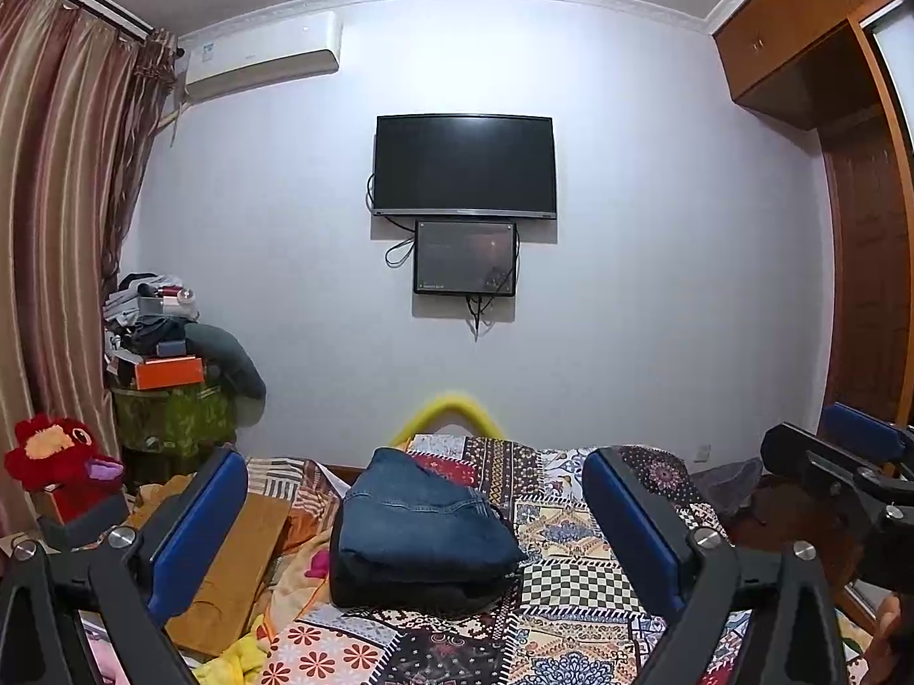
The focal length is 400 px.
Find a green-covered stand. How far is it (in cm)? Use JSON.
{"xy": [174, 420], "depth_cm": 130.8}
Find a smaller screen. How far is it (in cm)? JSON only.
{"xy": [465, 258], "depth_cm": 148.7}
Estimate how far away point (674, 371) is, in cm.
149.7
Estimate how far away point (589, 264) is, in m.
1.496
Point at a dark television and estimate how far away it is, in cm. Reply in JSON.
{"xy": [465, 165], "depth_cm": 145.0}
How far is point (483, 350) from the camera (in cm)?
159.2
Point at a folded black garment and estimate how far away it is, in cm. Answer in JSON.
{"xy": [414, 591], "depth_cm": 44.9}
